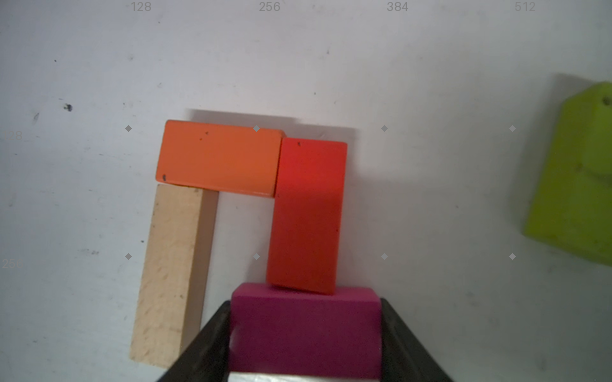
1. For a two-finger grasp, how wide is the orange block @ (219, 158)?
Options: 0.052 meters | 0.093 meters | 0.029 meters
0.029 meters
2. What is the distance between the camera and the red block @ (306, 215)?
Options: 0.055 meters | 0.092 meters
0.092 meters
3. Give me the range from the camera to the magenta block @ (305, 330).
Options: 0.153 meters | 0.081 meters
0.081 meters
